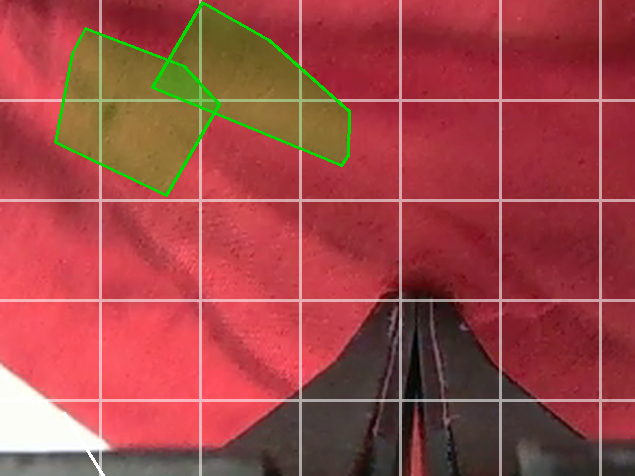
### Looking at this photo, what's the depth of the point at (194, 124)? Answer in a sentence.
The image puts the point at (194, 124) at a depth of 14.1 centimeters.

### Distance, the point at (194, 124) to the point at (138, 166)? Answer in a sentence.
The real-world distance between the point at (194, 124) and the point at (138, 166) is approximately 1.3 centimeters.

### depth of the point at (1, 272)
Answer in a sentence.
The camera is separated from the point at (1, 272) by 15.5 centimeters.

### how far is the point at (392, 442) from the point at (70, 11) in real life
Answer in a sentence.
Going straight from the point at (70, 11) to the point at (392, 442) covers 8.8 centimeters.

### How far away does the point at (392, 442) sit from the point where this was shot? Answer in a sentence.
The distance between the camera and the point at (392, 442) comes out to 8.6 centimeters.

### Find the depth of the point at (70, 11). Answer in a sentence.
The z-distance from the camera to the point at (70, 11) is 13.7 centimeters.

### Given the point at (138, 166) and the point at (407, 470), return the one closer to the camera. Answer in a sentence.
From the camera's viewpoint, the closer of the point at (138, 166) and the point at (407, 470) is the point at (407, 470).

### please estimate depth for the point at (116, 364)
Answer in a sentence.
The camera is separated from the point at (116, 364) by 16.6 centimeters.

